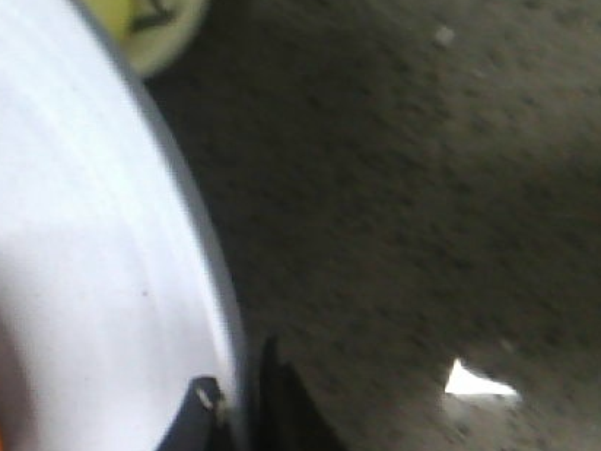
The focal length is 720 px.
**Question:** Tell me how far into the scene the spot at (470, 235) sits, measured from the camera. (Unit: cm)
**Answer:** 18.3 centimetres

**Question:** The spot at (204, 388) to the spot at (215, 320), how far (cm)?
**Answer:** 1.3 centimetres

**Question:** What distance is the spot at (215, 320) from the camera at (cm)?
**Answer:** 10.0 centimetres

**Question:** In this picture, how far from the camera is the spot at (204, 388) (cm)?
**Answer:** 10.7 centimetres

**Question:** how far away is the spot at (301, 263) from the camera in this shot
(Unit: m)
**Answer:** 0.199 metres

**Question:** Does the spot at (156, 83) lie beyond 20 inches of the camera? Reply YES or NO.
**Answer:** NO

